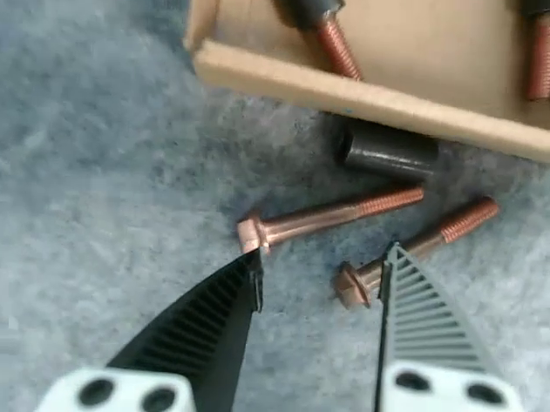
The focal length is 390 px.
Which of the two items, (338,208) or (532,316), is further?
(532,316)

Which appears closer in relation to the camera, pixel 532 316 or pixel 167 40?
pixel 167 40

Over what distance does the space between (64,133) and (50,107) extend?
1.0 cm

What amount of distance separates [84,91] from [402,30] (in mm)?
123

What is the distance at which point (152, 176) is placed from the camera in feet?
0.496

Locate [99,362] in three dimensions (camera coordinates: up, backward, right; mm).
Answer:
(-64, -160, -71)

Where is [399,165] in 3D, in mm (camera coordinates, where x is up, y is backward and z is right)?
(15, -151, 48)

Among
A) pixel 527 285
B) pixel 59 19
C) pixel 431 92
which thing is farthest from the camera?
pixel 527 285

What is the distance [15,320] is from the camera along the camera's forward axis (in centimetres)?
15.2

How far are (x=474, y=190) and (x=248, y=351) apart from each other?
0.121m

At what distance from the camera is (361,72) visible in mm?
156

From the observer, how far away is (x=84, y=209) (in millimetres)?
149

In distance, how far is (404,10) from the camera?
0.509 ft

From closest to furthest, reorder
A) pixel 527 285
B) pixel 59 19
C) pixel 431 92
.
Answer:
pixel 59 19 → pixel 431 92 → pixel 527 285

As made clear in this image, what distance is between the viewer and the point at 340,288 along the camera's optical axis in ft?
0.528

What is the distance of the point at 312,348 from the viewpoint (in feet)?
0.572

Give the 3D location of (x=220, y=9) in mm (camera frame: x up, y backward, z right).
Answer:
(72, -144, -20)

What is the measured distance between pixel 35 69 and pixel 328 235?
0.416 ft

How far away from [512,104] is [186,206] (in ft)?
0.471

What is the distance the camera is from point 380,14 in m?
0.154

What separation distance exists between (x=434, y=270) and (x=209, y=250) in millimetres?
100

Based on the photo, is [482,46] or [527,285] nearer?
[482,46]

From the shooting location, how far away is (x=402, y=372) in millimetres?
79
